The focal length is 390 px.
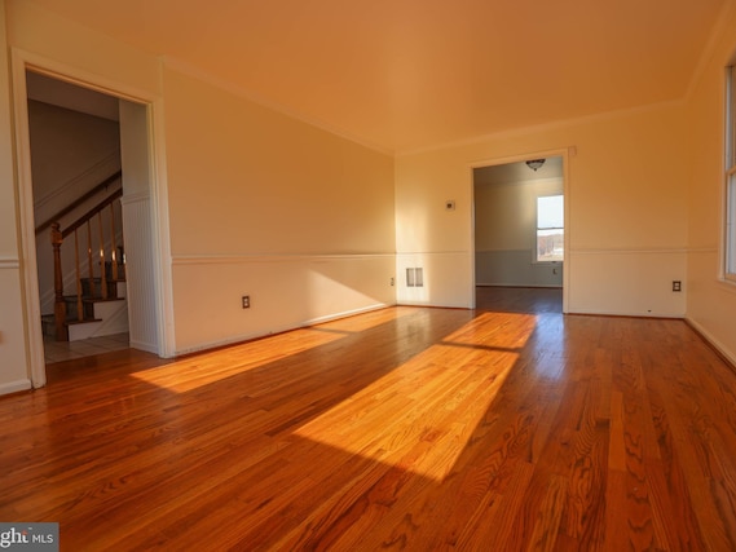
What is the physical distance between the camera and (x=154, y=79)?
3.09 meters

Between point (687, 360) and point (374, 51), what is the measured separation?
3.20 m

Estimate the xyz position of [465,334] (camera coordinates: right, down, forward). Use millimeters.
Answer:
(937, 559, 3757)

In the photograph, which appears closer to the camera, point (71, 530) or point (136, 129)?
point (71, 530)

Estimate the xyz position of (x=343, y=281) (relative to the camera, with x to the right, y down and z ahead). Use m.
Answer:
(-0.30, 0.06, 4.97)

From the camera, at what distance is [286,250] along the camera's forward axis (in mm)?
4161

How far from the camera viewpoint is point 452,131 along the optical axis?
16.4 ft

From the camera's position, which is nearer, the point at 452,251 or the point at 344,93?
the point at 344,93

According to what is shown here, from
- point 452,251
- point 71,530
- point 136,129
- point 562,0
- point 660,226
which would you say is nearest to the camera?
point 71,530

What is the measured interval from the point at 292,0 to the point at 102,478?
265 cm

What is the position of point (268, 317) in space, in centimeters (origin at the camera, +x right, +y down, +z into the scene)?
(-98, 41, 397)

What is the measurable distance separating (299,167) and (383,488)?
3.63m

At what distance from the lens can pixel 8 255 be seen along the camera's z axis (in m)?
2.38

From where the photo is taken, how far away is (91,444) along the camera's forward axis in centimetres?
172

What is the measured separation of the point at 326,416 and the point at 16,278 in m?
2.05

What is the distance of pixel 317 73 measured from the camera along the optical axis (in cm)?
342

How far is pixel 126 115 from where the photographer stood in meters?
3.47

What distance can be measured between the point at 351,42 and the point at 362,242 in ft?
8.91

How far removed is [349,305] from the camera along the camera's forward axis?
5079mm

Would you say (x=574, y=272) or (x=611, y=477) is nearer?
(x=611, y=477)

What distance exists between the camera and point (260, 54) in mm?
3111

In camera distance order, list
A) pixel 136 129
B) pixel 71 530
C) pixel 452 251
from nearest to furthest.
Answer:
pixel 71 530 → pixel 136 129 → pixel 452 251

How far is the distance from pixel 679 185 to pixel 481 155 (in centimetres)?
223
